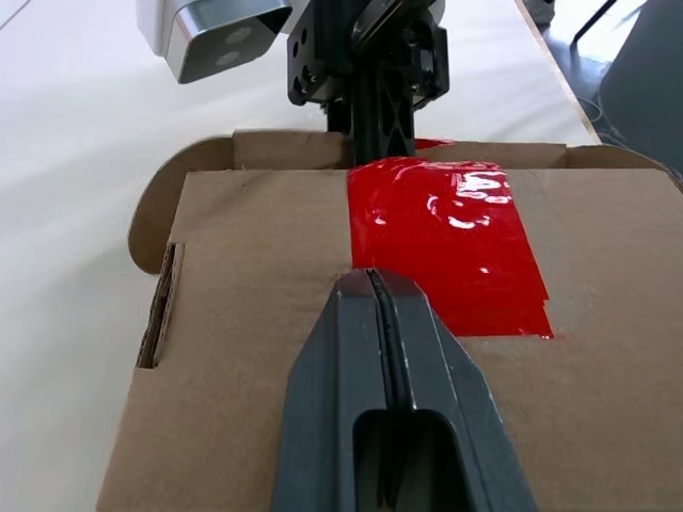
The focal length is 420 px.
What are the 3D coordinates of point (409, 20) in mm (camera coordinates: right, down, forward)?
(24, -81, 142)

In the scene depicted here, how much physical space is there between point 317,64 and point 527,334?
0.381 ft

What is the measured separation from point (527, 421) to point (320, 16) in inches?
5.66

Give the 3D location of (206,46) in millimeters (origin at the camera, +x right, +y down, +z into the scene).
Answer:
(-45, -72, 142)

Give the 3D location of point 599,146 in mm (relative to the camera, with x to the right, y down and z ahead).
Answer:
(101, -43, 162)

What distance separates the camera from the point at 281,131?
0.152 metres

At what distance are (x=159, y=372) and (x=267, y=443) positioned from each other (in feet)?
0.097

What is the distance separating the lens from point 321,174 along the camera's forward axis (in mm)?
131

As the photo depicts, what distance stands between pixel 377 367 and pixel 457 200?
0.073 meters

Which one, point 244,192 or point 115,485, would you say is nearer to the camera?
point 115,485

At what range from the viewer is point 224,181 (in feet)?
0.426

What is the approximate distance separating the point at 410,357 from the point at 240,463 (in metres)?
0.041

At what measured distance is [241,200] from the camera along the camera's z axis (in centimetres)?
12.6

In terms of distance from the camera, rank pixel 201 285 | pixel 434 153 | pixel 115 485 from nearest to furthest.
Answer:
pixel 115 485 → pixel 201 285 → pixel 434 153

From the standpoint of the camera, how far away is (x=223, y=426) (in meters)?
0.085

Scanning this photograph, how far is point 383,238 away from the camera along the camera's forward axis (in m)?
0.113

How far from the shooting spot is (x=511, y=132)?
257 millimetres

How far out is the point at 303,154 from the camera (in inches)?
6.05

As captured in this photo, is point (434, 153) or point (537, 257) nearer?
point (537, 257)

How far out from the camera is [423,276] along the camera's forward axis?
0.348 ft

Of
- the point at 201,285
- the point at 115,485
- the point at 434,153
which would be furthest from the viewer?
the point at 434,153

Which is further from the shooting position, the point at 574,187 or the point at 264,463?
the point at 574,187

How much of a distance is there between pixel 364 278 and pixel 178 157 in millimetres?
92
